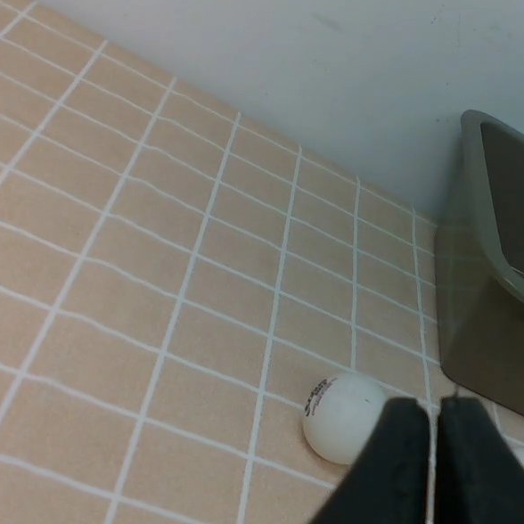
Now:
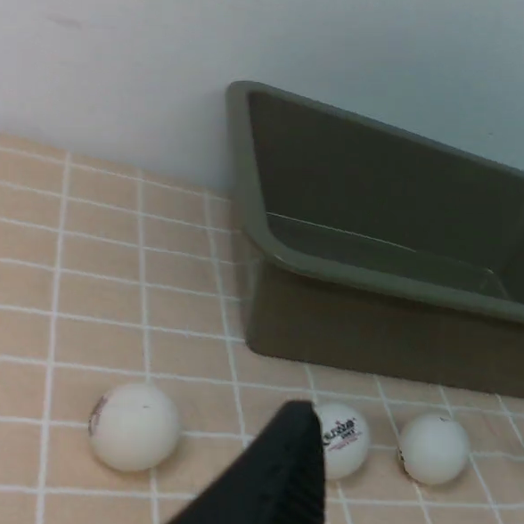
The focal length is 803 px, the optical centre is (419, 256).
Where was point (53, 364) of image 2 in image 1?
[272, 337]
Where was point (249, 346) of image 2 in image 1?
[442, 370]
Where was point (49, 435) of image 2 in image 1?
[262, 405]
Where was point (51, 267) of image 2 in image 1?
[278, 247]
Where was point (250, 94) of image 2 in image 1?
[483, 126]
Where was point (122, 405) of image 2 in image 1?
[344, 393]
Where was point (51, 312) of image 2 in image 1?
[274, 288]
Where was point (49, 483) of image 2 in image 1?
[258, 452]
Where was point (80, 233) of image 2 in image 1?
[304, 222]
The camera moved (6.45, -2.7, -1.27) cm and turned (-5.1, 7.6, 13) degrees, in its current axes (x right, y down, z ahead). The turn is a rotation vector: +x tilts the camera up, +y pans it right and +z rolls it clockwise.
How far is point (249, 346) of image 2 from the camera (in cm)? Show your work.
Same point in image 1: (442, 370)
Lens distortion: small
Corrected for the turn = (442, 370) rotated by (5.1, -7.6, -13) degrees = (353, 303)
Shift in x = 353 - 249 = 104 px
Pixels from centre = 353 - 419 = -66 px
Depth = (focal length · move right - pixels from centre · move ahead) / shift = (803 · 6.45 - (-66) · (-1.27)) / 104 = (5179.35 - 83.82) / 104 = 5095.53 / 104 = 49.0 cm
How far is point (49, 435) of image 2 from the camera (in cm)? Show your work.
Same point in image 1: (262, 405)
Lens distortion: small
Corrected for the turn = (262, 405) rotated by (5.1, -7.6, -13) degrees = (183, 380)
Shift in x = 183 - 49 = 134 px
Pixels from centre = 183 - 419 = -236 px
Depth = (focal length · move right - pixels from centre · move ahead) / shift = (803 · 6.45 - (-236) · (-1.27)) / 134 = (5179.35 - 299.72) / 134 = 4879.63 / 134 = 36.4 cm
